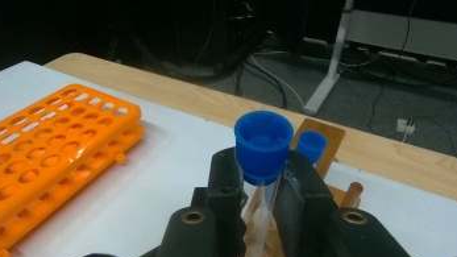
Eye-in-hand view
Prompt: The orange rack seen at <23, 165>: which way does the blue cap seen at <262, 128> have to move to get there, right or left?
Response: left

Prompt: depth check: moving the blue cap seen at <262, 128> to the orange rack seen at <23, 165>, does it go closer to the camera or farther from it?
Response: farther

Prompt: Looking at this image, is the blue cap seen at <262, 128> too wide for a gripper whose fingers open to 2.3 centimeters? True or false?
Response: false

